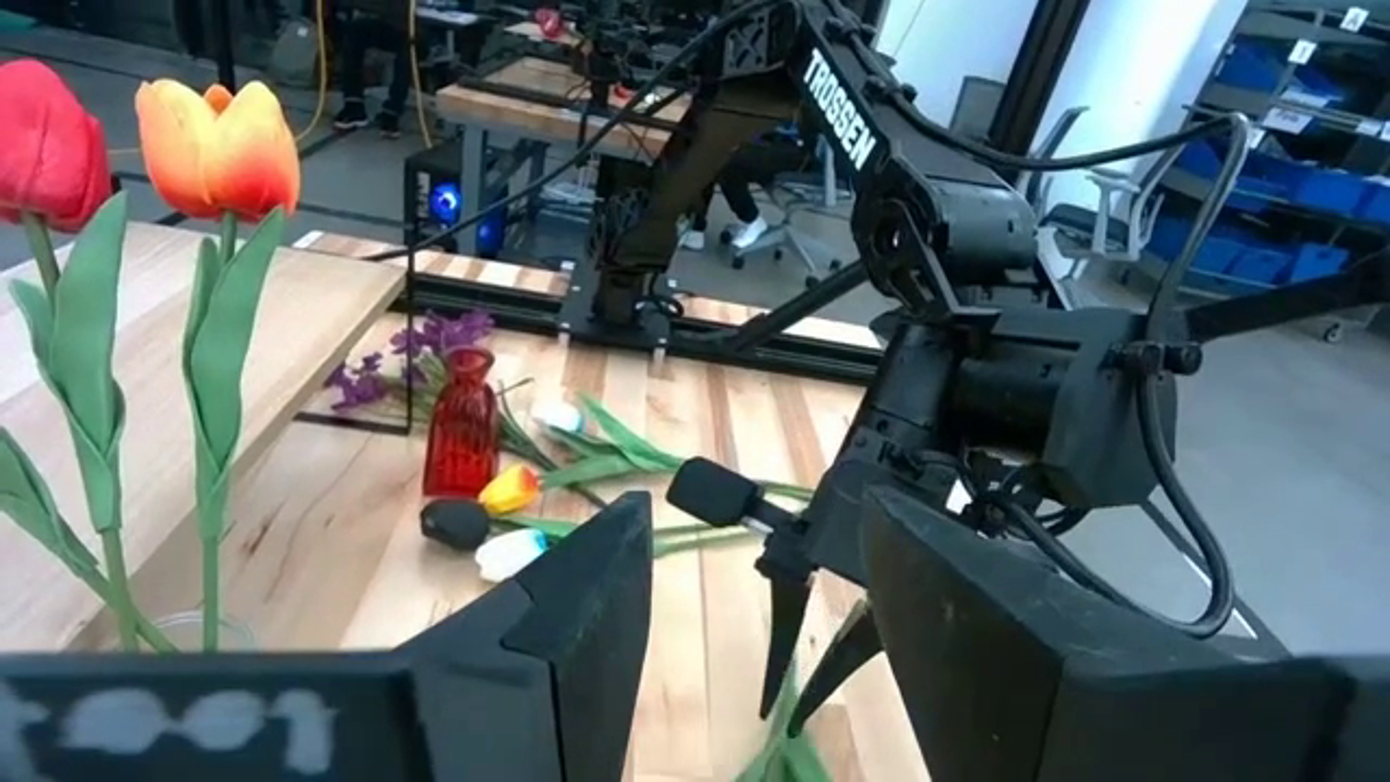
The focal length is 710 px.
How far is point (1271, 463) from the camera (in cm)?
295.2
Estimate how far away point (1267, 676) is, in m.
0.039
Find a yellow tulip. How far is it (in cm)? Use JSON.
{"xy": [220, 150], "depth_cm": 21.6}
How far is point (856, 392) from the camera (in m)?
0.832
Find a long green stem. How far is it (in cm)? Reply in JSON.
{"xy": [40, 242], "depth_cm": 21.0}
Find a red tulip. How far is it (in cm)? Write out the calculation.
Position in the image: (55, 170)
Opposite edges: (55, 74), (55, 226)
Apparent span = 226 − 74 = 152 px
True span ≈ 4.5 cm
Depth = focal length × true span ÷ apparent span = 710 × 4.5 ÷ 152 = 21.0 cm
